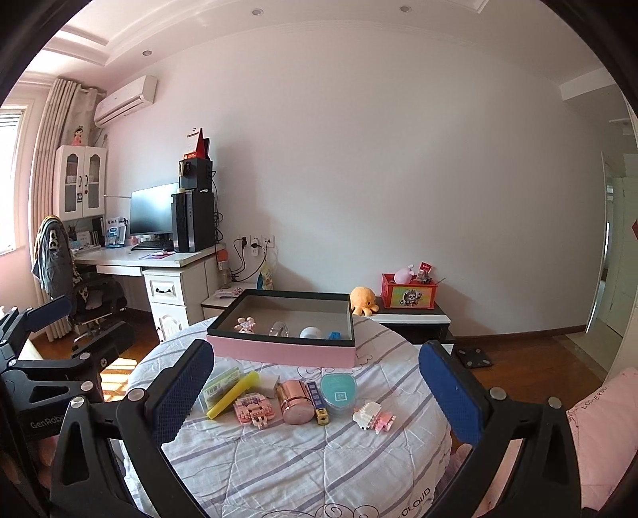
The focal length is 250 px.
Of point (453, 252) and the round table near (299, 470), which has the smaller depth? the round table near (299, 470)
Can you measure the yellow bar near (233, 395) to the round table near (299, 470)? 5.6 inches
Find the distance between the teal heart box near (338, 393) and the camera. 12.3 inches
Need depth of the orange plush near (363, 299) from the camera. 52.9 inches
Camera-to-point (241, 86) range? 53.6 inches
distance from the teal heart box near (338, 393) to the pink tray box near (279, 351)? 5.8 inches
